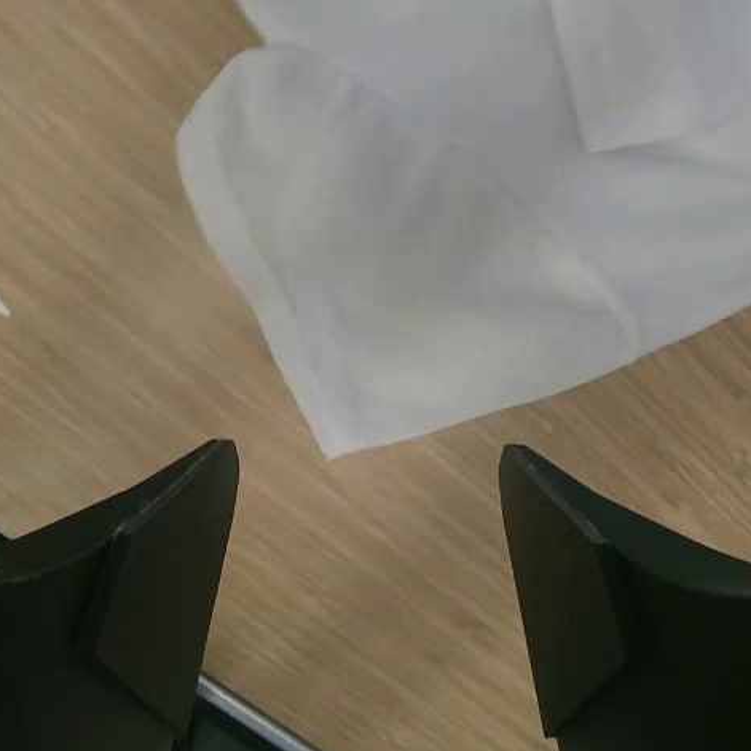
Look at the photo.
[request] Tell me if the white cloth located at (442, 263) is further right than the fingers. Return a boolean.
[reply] True
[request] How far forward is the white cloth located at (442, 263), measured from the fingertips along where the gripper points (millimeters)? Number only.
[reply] 111
